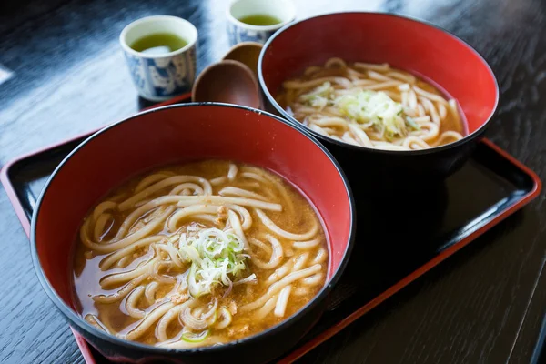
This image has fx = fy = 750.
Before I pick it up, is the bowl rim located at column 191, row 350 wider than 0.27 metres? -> nope
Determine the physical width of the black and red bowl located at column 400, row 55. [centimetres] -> 20 centimetres
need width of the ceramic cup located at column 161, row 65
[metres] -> 0.07 metres
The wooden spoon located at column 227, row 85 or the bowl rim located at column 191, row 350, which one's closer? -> the bowl rim
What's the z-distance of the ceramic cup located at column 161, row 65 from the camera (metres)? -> 0.64 metres
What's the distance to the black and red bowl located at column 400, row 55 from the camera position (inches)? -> 27 inches
